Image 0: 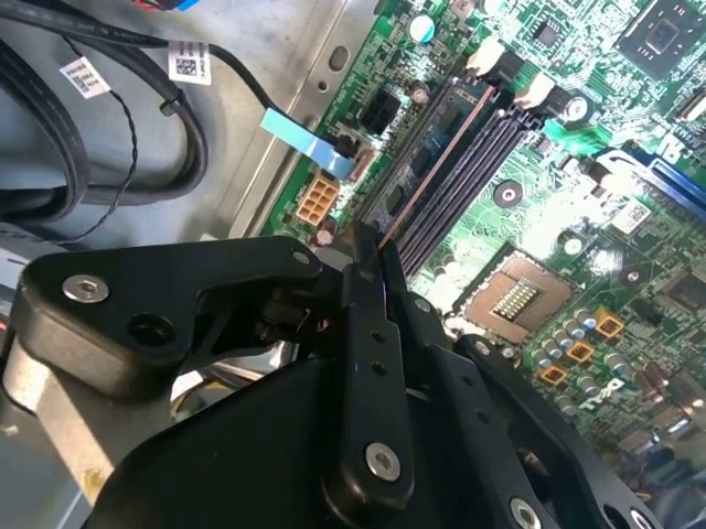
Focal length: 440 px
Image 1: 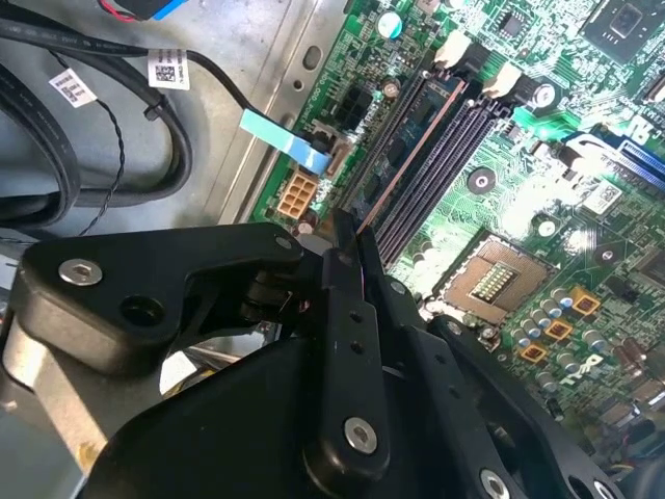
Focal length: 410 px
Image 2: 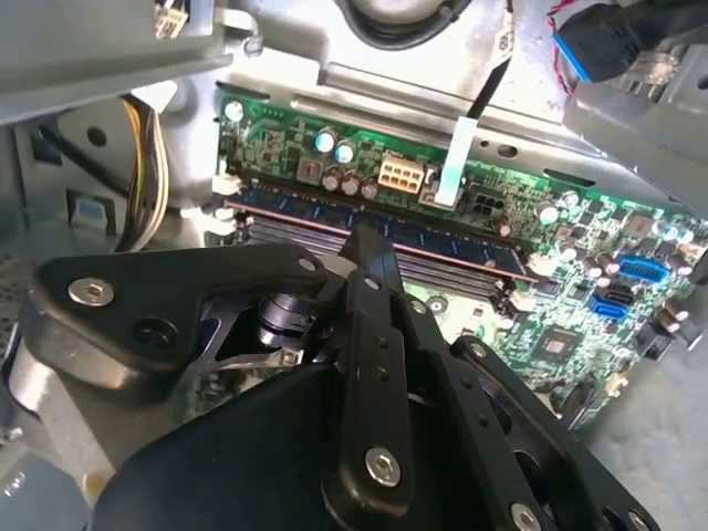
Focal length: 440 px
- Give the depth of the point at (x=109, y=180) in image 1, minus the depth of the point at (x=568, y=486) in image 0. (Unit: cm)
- 10.4 cm.
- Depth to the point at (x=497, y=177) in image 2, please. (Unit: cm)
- 19.8 cm.
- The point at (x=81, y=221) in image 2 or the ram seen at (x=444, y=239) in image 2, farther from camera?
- The point at (x=81, y=221) in image 2.
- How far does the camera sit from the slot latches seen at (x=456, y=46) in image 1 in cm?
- 13.3 cm.
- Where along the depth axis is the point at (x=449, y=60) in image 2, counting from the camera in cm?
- 18.9 cm.
